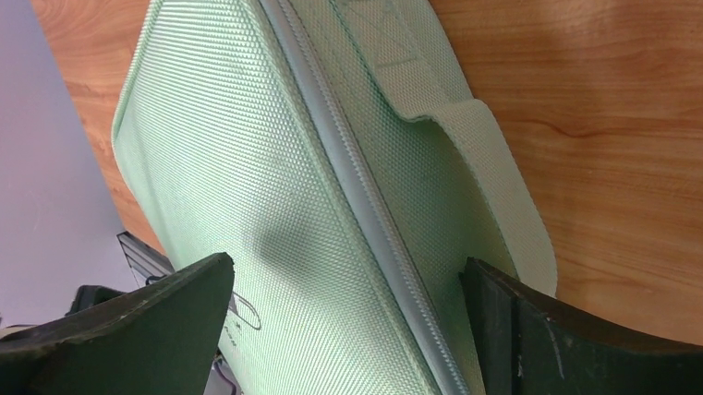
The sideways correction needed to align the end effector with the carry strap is two centimetres to the right.
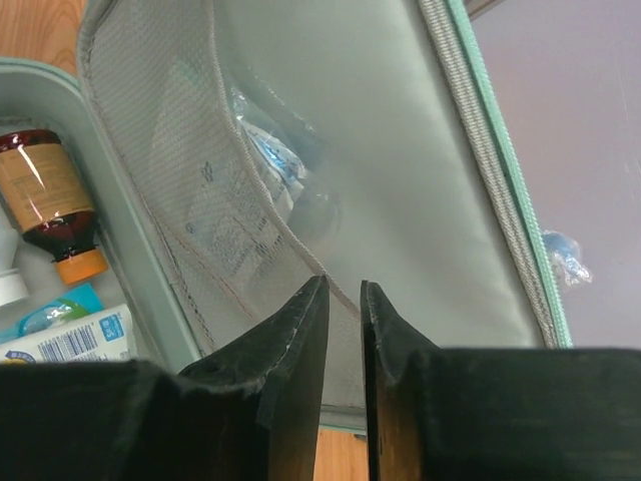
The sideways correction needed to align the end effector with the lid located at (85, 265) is seventeen centimetres to the left.
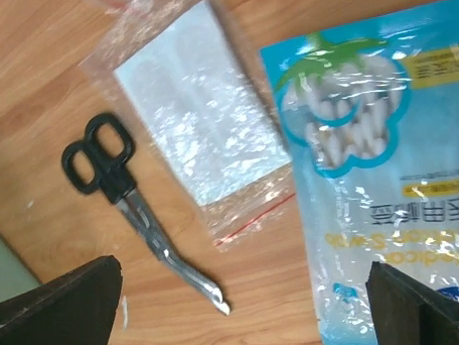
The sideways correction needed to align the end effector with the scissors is eight centimetres to the left.
